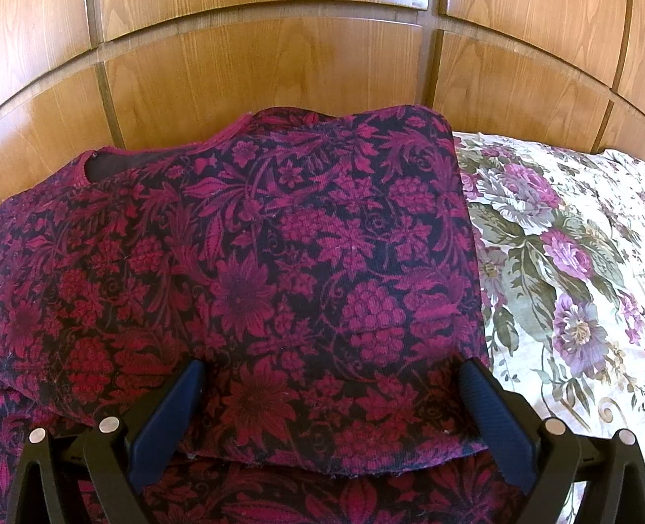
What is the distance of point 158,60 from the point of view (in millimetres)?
237

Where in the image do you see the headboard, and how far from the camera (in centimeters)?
[283,72], 27.9 centimeters

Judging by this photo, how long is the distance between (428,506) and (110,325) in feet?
0.500

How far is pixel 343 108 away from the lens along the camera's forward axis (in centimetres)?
32.0

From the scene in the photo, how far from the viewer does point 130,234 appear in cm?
13.1

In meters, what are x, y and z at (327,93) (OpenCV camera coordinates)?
(0.004, -0.189, 0.304)

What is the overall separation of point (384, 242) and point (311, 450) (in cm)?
7.9

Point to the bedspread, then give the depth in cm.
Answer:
[579, 254], 16.1 cm

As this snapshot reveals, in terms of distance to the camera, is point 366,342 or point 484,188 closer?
point 366,342

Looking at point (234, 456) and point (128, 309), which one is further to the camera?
point (128, 309)

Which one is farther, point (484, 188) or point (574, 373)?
point (484, 188)

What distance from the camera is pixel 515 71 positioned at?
292 millimetres

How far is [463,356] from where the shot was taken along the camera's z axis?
0.100 m

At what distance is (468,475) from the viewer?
0.263 ft

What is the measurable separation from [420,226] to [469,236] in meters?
0.021

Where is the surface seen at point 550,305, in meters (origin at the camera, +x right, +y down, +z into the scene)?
(0.125, 0.022, 0.132)

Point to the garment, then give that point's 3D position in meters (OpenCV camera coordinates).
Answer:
(243, 264), at (-0.031, 0.001, 0.116)

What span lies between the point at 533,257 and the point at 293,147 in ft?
0.508

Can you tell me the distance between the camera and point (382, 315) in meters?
0.106

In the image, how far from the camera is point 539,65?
0.279 m
